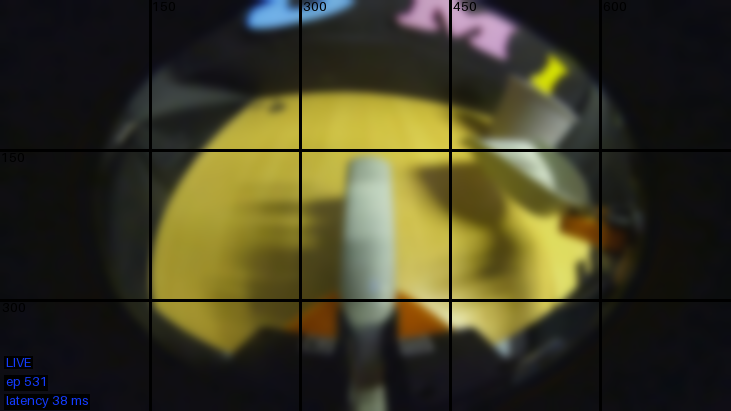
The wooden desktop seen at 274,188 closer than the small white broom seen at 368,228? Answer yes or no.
no

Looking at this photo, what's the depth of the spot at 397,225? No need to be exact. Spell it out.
nine inches

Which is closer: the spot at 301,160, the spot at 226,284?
the spot at 226,284

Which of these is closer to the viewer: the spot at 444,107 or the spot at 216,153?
the spot at 216,153

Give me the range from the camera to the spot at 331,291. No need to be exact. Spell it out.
seven inches

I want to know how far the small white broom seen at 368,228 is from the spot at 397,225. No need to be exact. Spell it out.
five inches

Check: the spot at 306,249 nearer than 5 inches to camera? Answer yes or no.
no

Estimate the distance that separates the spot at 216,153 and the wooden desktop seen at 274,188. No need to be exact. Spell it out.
nine inches

